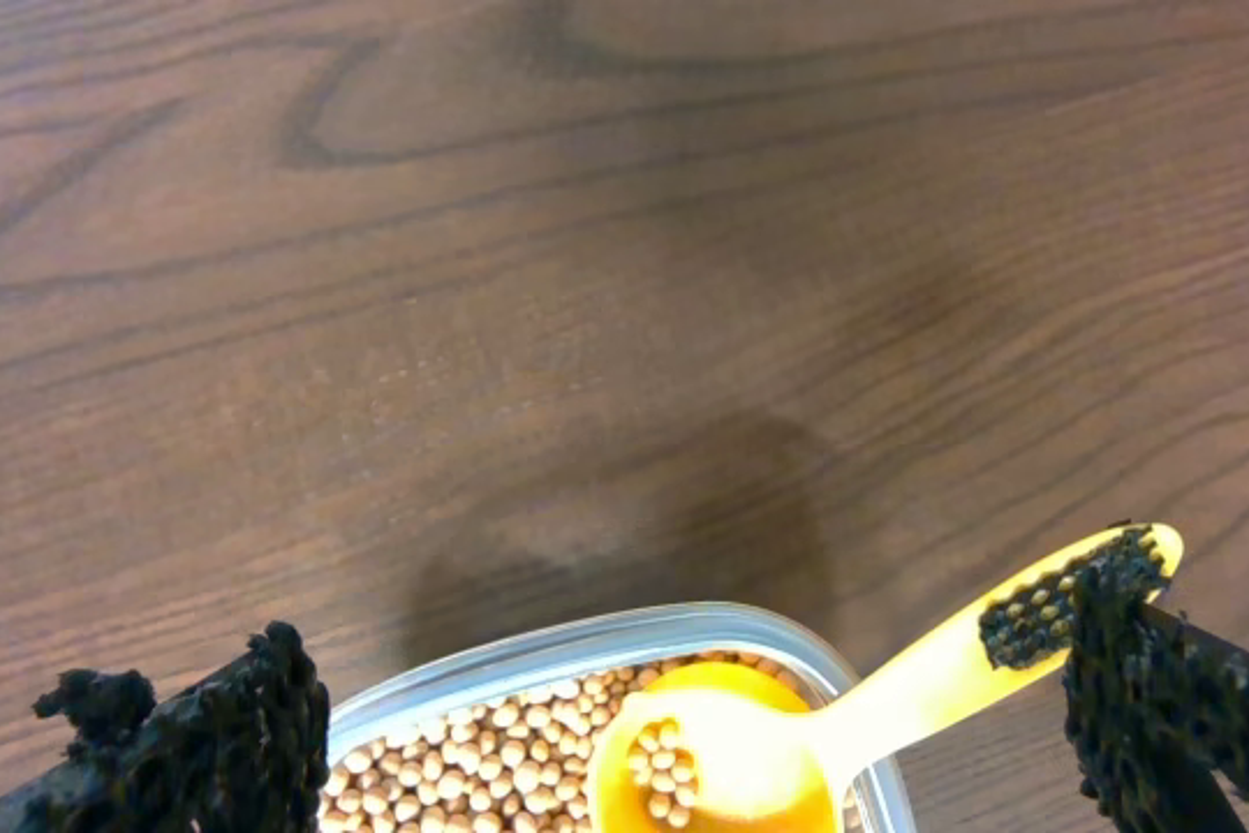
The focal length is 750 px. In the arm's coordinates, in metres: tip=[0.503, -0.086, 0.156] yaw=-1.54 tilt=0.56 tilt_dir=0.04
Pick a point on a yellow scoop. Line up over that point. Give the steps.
Yellow scoop: at (780, 753)
Spot straight below the gripper: (672, 603)
Gap right in the image: about 0.026 m
Gap up in the image: about -0.035 m
Image right, in the arm's axes = (cos(yaw), sin(yaw)) = (cos(-1.54), sin(-1.54)) = (0.031, -1.000)
Image up, in the arm's axes = (-sin(yaw), cos(yaw)) = (1.000, 0.031)
Move = gap right * image right + gap up * image up = 0.026 * (0.031, -1.000) + (-0.035) * (1.000, 0.031) = (-0.034, -0.027) m
New position = tip + move = (0.503, -0.086) + (-0.034, -0.027) = (0.469, -0.113) m
Distance to move = sqrt((-0.034)^2 + (-0.027)^2) = 0.043 m
Already lined up (within 0.02 m)? 0.043 >= 0.02, so no
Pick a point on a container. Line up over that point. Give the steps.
Container: at (632, 637)
Spot straight below the gripper: (672, 603)
Gap right in the image: about -0.009 m
Gap up in the image: about -0.008 m
Image right, in the arm's axes = (cos(yaw), sin(yaw)) = (cos(-1.54), sin(-1.54)) = (0.031, -1.000)
Image up, in the arm's axes = (-sin(yaw), cos(yaw)) = (1.000, 0.031)
Move = gap right * image right + gap up * image up = -0.009 * (0.031, -1.000) + (-0.008) * (1.000, 0.031) = (-0.008, 0.009) m
New position = tip + move = (0.503, -0.086) + (-0.008, 0.009) = (0.495, -0.077) m
Distance to move = sqrt((-0.008)^2 + 0.009^2) = 0.012 m
Already lined up (within 0.02 m)? 0.012 < 0.02, so yes
